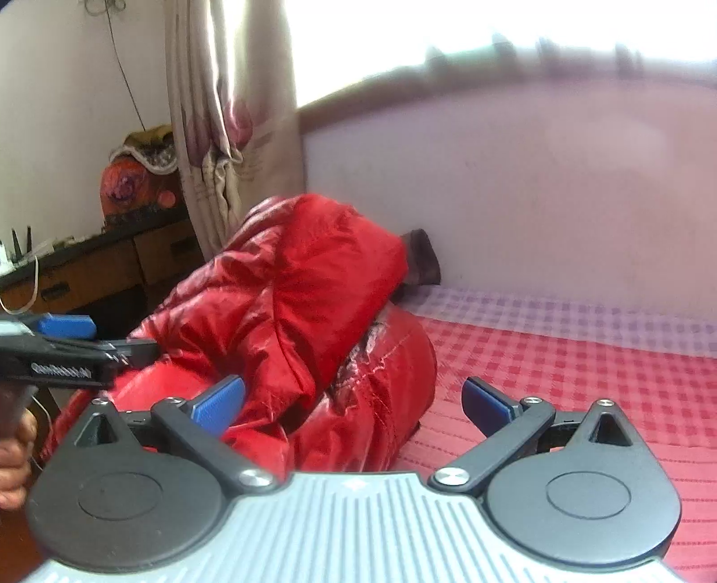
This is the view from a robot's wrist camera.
Operator: Which of the wooden cabinet located at (99, 273) and the red checked bedspread located at (583, 358) is the camera farther from?
Robot: the wooden cabinet
Operator: Which of the spot at (213, 35) and the spot at (132, 246) is the camera farther from?
Robot: the spot at (132, 246)
Operator: Which of the spot at (526, 193) and the spot at (607, 212) is the camera farther from?
Robot: the spot at (526, 193)
Operator: Which of the spot at (392, 132) and the spot at (118, 149) is the camera farther from?
Robot: the spot at (118, 149)
Operator: Could you tell me how far apart the wooden cabinet located at (99, 273) and the red checked bedspread located at (583, 358) really are?
Robot: ~1.092 metres
Operator: From where this photo was taken, how far away is the spot at (149, 141)?
Robot: ~0.827 metres
Operator: what's the real distance the spot at (392, 132) to the spot at (118, 149)
Robot: ~0.882 metres
